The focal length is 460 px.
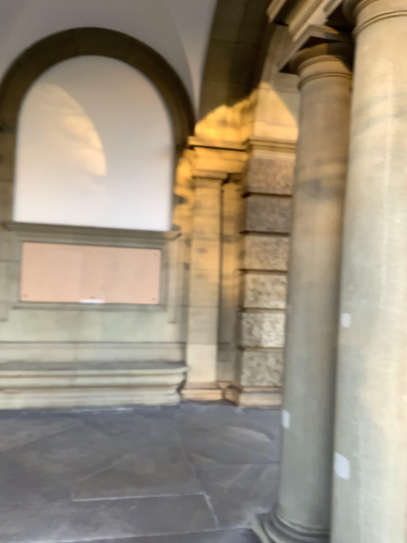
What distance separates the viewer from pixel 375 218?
2.05m

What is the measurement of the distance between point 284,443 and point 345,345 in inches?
37.8

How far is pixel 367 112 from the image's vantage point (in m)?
2.13

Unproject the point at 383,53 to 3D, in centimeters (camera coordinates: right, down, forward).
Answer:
(83, -97, 209)

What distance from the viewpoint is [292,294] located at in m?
2.79

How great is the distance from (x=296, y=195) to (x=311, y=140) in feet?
1.11

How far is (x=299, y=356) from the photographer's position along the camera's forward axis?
107 inches

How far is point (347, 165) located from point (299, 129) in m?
0.81

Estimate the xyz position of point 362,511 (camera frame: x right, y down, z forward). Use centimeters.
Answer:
(71, 109, 203)

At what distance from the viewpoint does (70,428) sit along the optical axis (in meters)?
4.75

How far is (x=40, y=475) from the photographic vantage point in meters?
3.67

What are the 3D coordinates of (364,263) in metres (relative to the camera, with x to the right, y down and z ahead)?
(0.74, -0.01, 2.08)

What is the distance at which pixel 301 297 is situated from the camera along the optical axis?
9.00 ft

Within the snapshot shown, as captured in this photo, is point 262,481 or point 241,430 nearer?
point 262,481

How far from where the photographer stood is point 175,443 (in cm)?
445

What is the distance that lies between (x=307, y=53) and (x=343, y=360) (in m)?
1.88

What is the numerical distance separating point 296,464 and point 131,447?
207cm

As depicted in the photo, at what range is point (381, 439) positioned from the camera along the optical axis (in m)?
2.01

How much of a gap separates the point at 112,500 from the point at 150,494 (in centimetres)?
29
